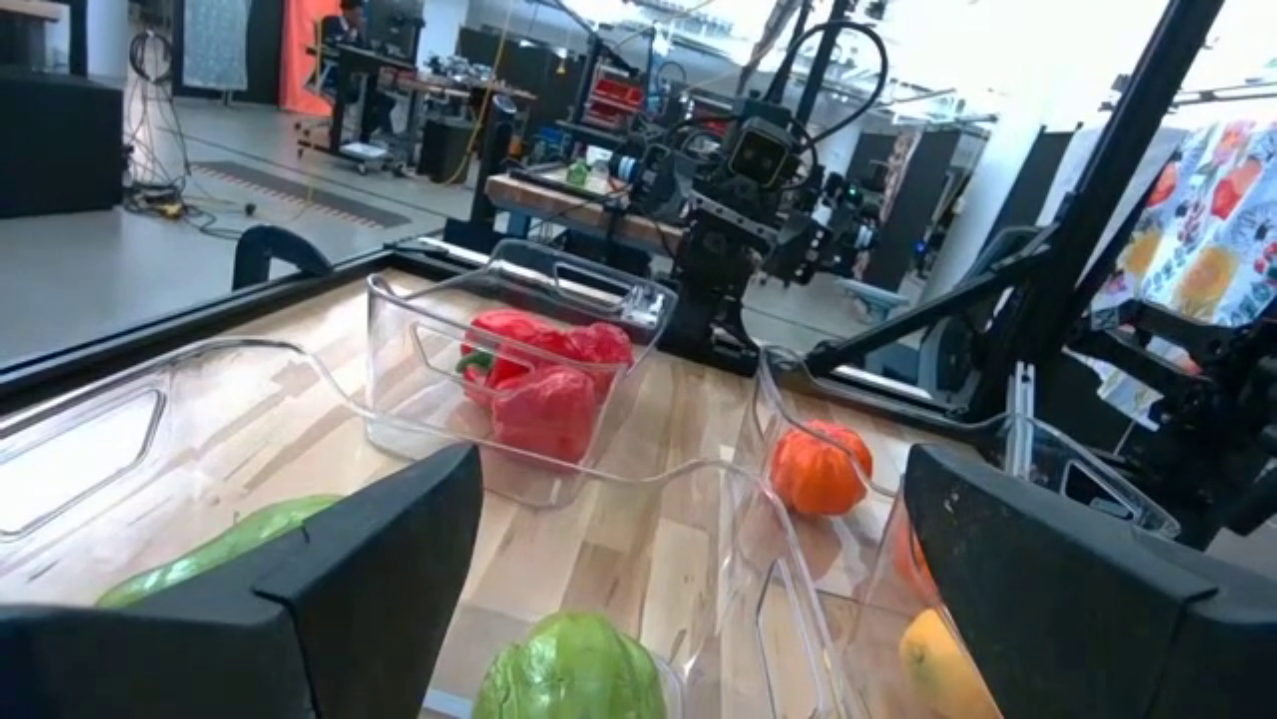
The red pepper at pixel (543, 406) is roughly 2.7 inches across.
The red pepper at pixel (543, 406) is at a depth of 16.9 inches.
